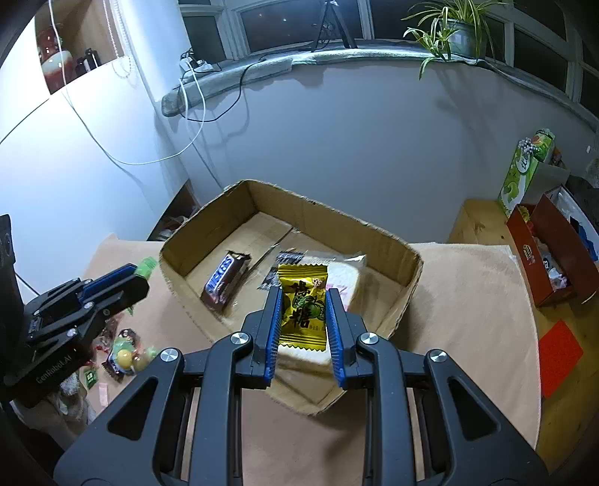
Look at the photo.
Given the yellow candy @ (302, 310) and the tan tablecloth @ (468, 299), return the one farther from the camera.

That would be the tan tablecloth.

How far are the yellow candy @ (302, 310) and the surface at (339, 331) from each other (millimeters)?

~35 mm

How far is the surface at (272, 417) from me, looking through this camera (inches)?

6.7 in from the camera.

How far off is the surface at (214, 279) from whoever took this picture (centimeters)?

The camera is 25.3 cm from the surface at (214, 279).

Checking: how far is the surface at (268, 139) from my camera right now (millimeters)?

Maybe 611 mm.

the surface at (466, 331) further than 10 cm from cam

yes

